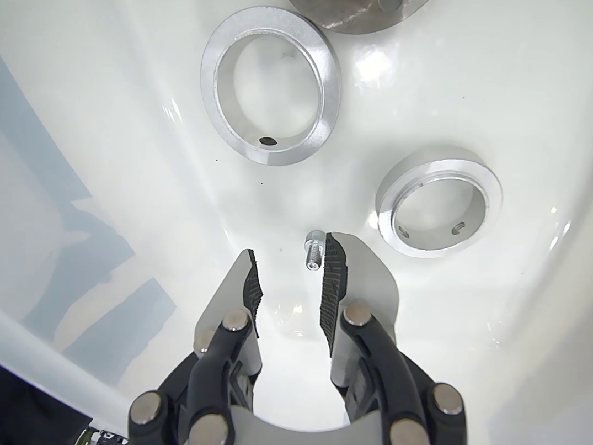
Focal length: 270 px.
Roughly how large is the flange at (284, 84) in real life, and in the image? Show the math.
Physical size ≈ 4.8 cm
Endpoints: (201, 88), (339, 83)
Size in pixels = √((339 - 201)² + (88 - 83)²) = 138 px
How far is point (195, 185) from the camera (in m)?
0.133
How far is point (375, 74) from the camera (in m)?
0.092
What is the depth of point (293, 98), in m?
0.099
